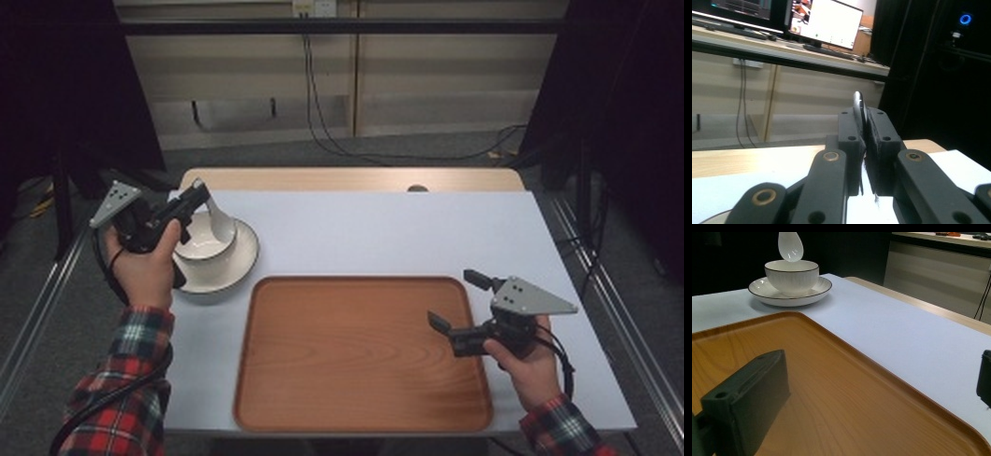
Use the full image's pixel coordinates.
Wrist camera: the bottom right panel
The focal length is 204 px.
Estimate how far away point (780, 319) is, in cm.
37.1
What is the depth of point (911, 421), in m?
0.205
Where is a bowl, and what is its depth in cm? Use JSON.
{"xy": [791, 276], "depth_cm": 40.0}
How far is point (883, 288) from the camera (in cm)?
62.6
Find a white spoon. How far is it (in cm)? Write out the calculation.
Pixel: (790, 245)
Opposite edges: (778, 247), (802, 247)
Span in pixels = 802 - 778 = 24 px
Real span ≈ 5.2 cm
Depth = focal length × real span / span in pixels = 204 × 5.2 / 24 = 44.2 cm
